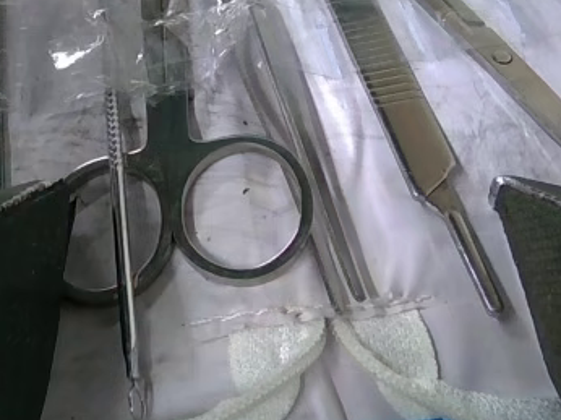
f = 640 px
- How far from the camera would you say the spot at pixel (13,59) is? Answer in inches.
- 4.7 inches
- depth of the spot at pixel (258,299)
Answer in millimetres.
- 98 millimetres
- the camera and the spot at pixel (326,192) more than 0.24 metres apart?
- Nope
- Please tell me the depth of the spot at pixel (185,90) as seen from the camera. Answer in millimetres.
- 117 millimetres
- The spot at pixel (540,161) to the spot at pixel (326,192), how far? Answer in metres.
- 0.038 metres
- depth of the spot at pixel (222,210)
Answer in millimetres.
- 105 millimetres
